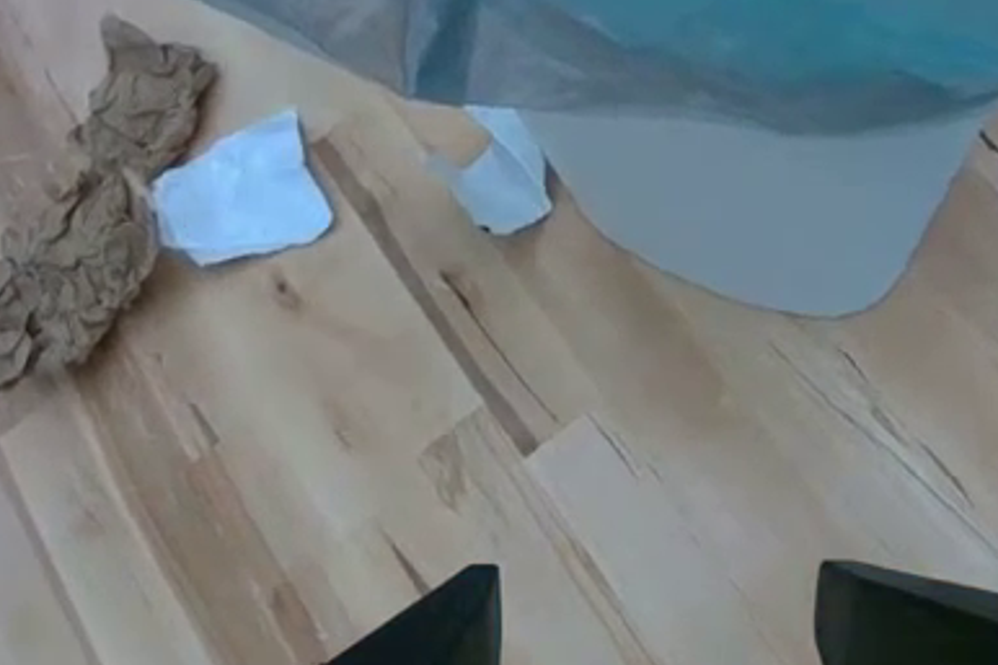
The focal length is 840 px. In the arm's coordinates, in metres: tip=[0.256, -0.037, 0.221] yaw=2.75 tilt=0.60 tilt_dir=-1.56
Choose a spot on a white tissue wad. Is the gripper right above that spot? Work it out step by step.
White tissue wad: at (241, 200)
Where the gripper would land: (760, 604)
Gap right in the image ≈ -0.243 m
Gap up in the image ≈ 0.196 m
Image right, in the arm's axes = (cos(yaw), sin(yaw)) = (cos(2.75), sin(2.75)) = (-0.924, 0.382)
Image up, in the arm's axes = (-sin(yaw), cos(yaw)) = (-0.382, -0.924)
Move = gap right × image right + gap up × image up = -0.243 × (-0.924, 0.382) + 0.196 × (-0.382, -0.924) = (0.150, -0.274) m
Target = tip + move = (0.256, -0.037) + (0.150, -0.274) = (0.406, -0.311) m
Length of the move = √(0.150² + (-0.274)²) = 0.312 m
Lined up (within 0.02 m)? 0.312 ≥ 0.02, so no
